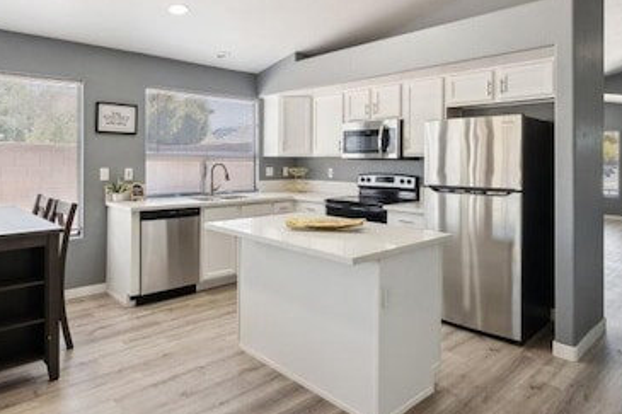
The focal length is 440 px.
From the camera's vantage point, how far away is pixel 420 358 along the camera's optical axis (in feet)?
8.22

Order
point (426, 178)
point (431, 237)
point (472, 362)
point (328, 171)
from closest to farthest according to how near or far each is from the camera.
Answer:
point (431, 237) → point (472, 362) → point (426, 178) → point (328, 171)

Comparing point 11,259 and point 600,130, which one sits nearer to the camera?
point 11,259

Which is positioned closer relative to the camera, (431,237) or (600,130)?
(431,237)

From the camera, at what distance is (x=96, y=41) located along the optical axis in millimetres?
3942

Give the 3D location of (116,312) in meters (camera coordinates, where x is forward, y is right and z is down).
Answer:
(3.79, -1.65, 0.88)

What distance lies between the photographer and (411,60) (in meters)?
3.91

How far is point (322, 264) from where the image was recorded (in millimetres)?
2435

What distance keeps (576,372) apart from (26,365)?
3349mm

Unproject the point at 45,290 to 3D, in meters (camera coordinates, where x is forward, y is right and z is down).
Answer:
(2.60, -1.57, 0.48)

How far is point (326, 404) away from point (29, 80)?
3611 millimetres

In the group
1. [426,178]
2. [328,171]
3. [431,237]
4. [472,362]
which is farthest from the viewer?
[328,171]

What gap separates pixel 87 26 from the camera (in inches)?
143

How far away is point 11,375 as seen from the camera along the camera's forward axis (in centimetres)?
271

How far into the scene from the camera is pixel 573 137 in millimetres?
2933

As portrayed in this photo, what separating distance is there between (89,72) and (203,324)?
256 cm

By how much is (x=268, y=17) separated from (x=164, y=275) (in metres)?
2.56

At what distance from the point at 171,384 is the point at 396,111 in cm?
300

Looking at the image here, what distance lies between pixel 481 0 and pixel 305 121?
219 cm

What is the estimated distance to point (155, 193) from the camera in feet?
15.3

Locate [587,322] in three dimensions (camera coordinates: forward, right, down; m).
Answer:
(3.24, 1.90, 0.78)

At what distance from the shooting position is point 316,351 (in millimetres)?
2558

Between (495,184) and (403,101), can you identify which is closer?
(495,184)
